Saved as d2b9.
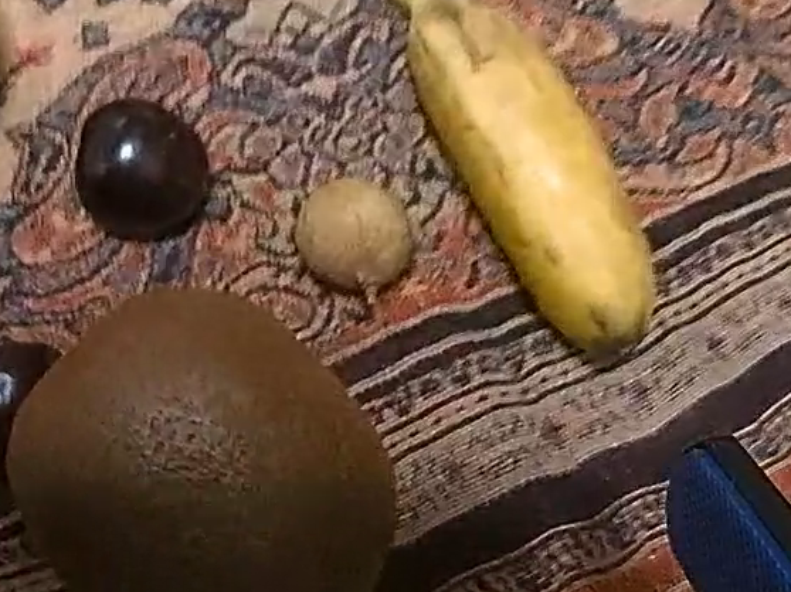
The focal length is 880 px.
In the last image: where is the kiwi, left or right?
left

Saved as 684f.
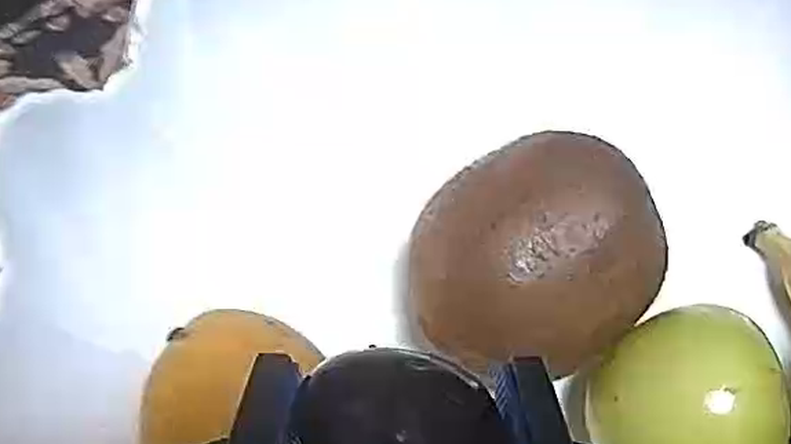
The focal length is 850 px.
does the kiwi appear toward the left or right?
right

